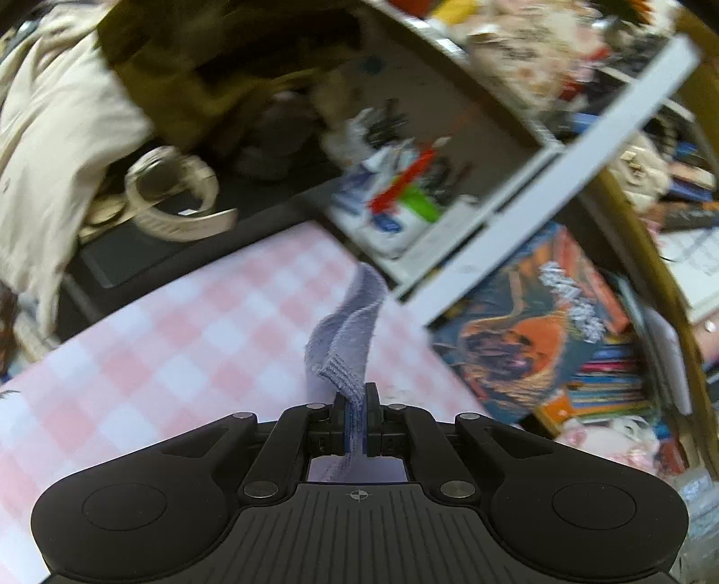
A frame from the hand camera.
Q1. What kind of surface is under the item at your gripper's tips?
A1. It is above a pink and white checked surface.

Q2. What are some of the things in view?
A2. A watch, a greyish cloth, a checked surface, books and draped fabric.

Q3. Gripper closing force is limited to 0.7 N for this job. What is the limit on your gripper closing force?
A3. 0.7 N

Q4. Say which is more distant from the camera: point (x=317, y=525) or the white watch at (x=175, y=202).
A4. The white watch at (x=175, y=202) is more distant.

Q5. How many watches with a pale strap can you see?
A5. There is one.

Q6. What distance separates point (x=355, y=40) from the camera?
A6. It's roughly 29.5 cm from the lens.

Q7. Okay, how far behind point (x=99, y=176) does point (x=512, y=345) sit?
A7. Just about 21.6 cm.

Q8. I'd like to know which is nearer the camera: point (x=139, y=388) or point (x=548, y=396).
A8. Point (x=139, y=388) is nearer the lens.

